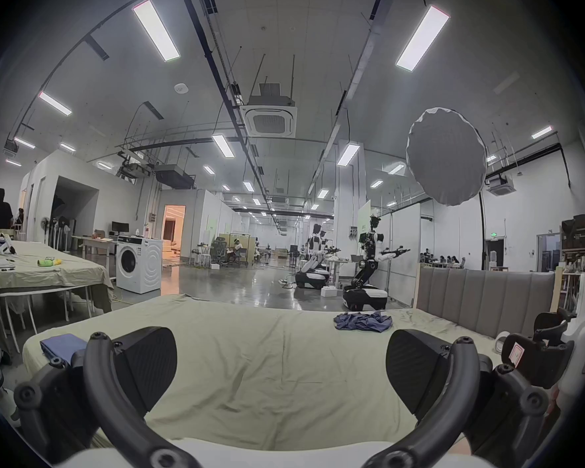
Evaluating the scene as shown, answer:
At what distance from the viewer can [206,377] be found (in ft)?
1.32

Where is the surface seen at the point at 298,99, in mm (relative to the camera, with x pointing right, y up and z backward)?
(215, 4074, -4773)

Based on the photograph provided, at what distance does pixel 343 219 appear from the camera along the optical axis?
6.70 meters

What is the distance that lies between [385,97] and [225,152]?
492.4 cm

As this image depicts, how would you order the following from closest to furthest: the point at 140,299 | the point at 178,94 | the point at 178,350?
the point at 178,350 < the point at 140,299 < the point at 178,94

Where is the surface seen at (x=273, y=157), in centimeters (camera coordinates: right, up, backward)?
(-83.9, 358.2, -830.8)

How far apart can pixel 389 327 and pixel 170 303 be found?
52.47 inches

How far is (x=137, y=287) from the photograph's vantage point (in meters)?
2.06

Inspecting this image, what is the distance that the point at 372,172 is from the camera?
26.214 feet

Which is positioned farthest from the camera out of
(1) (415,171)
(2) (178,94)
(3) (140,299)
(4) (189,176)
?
(4) (189,176)

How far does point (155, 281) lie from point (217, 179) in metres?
6.80

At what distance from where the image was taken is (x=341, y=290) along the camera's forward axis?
4.06 metres

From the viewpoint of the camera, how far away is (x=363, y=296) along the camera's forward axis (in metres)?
2.63

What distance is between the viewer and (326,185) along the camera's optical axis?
26.977ft

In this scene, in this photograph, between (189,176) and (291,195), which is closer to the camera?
(189,176)

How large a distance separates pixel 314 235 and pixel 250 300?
2.29 meters

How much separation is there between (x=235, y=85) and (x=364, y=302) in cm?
610.5

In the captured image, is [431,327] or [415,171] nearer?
[431,327]

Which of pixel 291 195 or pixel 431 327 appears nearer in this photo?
pixel 431 327

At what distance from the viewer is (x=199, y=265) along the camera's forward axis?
6.34 metres

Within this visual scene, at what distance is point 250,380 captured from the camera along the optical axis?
43.6 cm

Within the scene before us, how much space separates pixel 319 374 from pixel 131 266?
2.96 m

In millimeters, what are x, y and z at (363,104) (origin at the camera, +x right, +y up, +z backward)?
(2203, 3942, -4612)
